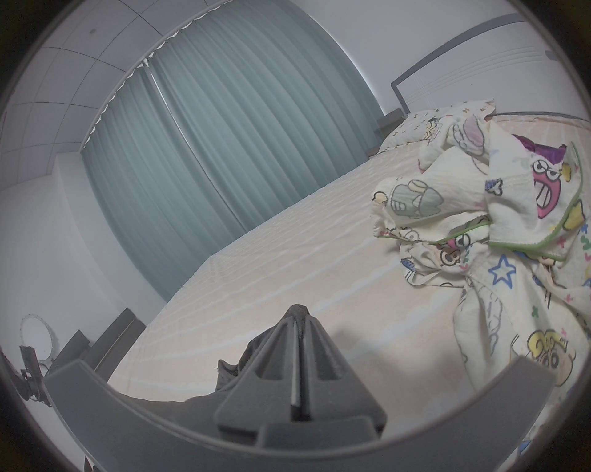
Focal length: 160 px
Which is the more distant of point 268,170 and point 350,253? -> My answer is point 268,170.
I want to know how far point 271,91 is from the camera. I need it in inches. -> Roughly 42.0 inches.
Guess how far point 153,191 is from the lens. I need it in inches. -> Roughly 51.1 inches.
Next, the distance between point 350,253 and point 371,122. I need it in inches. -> 62.7 inches
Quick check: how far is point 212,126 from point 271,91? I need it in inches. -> They're about 23.3 inches apart.
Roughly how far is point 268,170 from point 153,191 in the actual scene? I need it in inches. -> 49.9 inches or so.
